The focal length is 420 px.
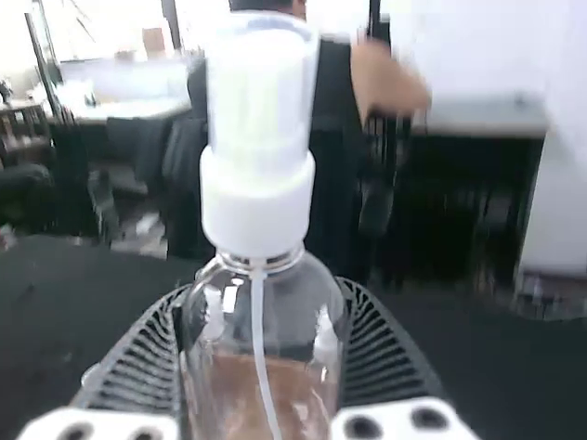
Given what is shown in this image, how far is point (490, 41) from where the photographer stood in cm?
136.6

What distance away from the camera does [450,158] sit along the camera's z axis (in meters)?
1.332

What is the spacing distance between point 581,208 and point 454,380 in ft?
4.291

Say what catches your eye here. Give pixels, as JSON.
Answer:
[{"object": "clear bottle", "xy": [260, 314]}]

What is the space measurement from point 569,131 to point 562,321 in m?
1.131

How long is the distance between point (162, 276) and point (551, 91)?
1295 mm

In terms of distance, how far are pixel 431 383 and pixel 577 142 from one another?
1.504m

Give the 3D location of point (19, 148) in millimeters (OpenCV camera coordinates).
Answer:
(-1225, -318, 1873)

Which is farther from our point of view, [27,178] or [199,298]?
[27,178]

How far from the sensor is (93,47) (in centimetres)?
237.7

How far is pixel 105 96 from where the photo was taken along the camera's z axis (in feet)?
7.771

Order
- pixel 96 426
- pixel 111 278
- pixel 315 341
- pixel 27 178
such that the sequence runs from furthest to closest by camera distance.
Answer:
pixel 27 178, pixel 111 278, pixel 315 341, pixel 96 426

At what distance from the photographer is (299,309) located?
0.107 meters

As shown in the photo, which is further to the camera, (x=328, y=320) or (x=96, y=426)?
(x=328, y=320)

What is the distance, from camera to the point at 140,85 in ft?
7.562

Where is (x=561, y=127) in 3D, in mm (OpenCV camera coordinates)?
(821, -283, 1306)

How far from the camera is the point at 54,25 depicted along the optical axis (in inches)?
91.94

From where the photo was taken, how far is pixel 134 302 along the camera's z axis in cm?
49.5
